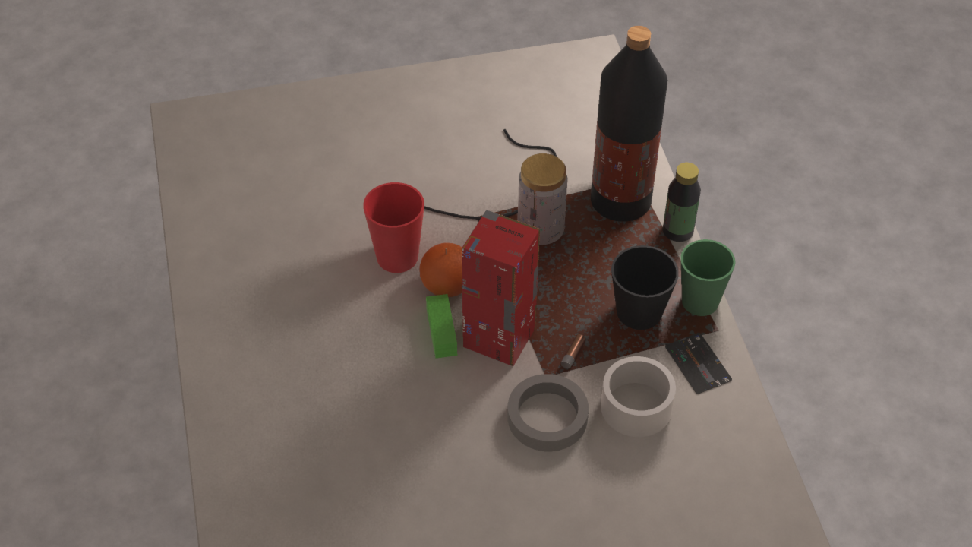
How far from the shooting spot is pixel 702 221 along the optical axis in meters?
3.023

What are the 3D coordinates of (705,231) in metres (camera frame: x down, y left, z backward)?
(-0.087, -0.455, -3.005)

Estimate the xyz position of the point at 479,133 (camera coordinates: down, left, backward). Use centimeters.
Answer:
(-21.0, 1.0, -217.6)

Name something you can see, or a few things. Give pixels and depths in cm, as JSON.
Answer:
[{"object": "cup", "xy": [705, 275], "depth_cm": 196.6}]

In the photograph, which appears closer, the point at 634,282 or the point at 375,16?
the point at 634,282

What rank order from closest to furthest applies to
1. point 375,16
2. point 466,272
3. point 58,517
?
point 466,272
point 58,517
point 375,16

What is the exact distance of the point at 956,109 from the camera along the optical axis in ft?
10.626

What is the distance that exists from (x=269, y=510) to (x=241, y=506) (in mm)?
36

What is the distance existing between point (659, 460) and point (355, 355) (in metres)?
0.421

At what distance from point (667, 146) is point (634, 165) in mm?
1209

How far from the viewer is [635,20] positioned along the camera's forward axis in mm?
3427

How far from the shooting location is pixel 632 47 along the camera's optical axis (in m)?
1.853

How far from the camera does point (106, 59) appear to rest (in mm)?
3336

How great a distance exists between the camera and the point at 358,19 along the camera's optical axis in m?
3.428

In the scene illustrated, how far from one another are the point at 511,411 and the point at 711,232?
1279 millimetres

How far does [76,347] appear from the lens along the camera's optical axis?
2810mm

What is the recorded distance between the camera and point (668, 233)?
2035 mm

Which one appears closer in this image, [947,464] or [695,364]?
[695,364]
